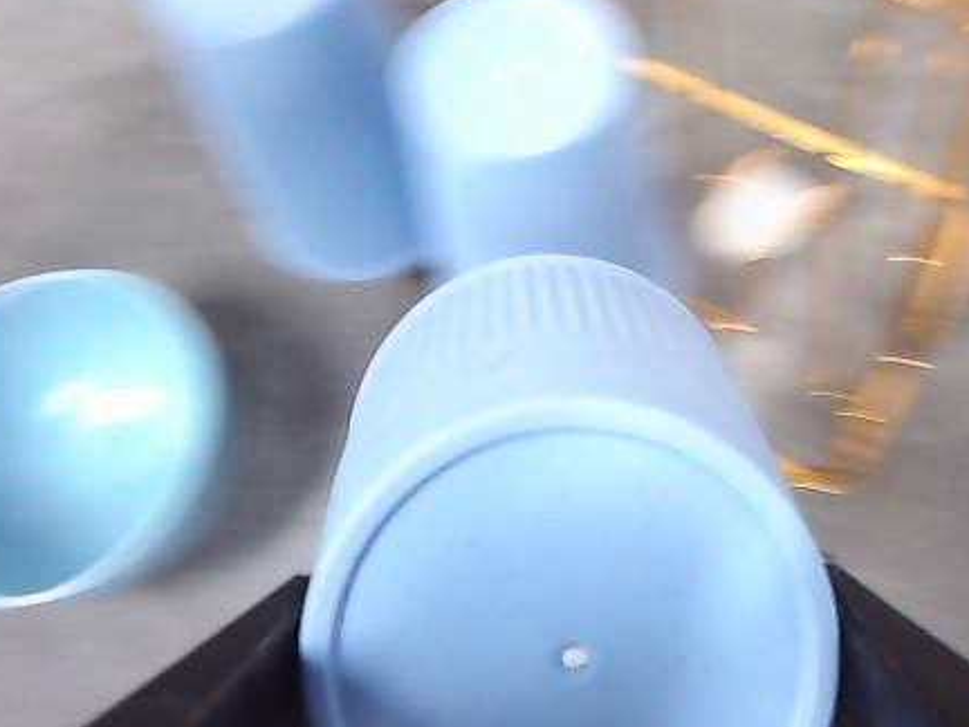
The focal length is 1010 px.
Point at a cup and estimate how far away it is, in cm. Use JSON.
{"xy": [570, 627], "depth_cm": 10.4}
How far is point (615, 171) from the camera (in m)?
0.267
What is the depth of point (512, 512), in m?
0.102
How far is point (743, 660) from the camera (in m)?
0.104
